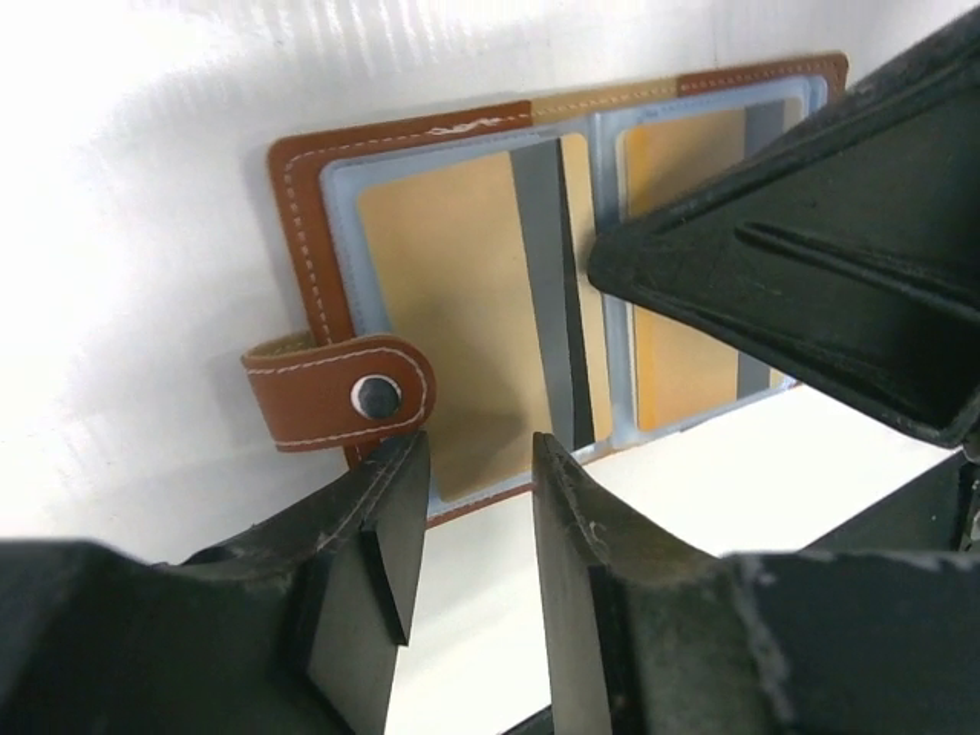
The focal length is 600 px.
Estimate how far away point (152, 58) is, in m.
0.104
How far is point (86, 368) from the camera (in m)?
0.117
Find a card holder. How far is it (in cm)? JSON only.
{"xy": [440, 230], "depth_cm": 13.4}
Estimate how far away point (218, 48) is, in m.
0.107
